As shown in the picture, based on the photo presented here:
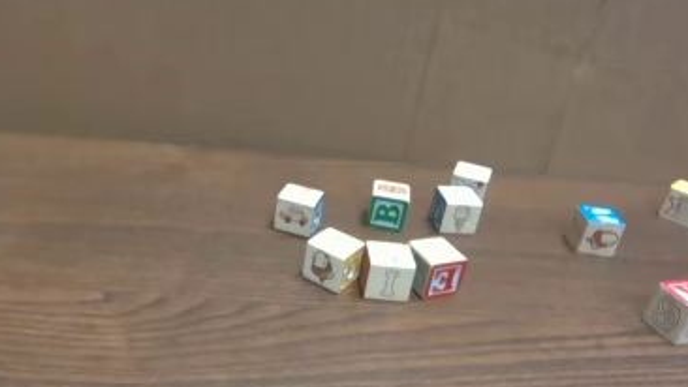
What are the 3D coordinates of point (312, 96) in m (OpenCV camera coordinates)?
(-0.032, -0.094, 0.606)

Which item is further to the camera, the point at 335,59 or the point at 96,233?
the point at 335,59

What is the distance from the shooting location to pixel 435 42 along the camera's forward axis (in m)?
0.595

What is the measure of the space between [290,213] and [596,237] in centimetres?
24.6

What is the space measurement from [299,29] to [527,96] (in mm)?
231

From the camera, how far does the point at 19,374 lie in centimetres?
29.9

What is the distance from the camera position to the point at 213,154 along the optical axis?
587 mm

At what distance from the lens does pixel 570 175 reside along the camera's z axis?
0.674 m

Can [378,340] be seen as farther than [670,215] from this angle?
No

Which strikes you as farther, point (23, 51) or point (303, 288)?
point (23, 51)

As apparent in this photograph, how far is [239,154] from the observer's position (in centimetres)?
59.7

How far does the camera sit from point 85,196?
47.8 centimetres

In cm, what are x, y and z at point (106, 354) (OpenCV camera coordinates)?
(-13.4, 9.1, 32.5)

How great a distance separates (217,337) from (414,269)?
0.442 feet

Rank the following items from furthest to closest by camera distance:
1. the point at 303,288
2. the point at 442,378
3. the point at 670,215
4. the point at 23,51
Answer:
the point at 670,215, the point at 23,51, the point at 303,288, the point at 442,378

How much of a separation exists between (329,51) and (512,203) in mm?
221

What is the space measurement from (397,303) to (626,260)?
0.726 feet

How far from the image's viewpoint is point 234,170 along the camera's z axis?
1.852ft

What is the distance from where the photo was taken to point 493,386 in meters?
0.363

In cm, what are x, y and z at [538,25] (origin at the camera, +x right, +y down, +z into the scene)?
(17.4, -15.3, 59.9)

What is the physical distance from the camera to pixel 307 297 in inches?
15.97

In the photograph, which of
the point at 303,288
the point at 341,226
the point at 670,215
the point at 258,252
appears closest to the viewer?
the point at 303,288

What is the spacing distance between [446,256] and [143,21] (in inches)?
13.88
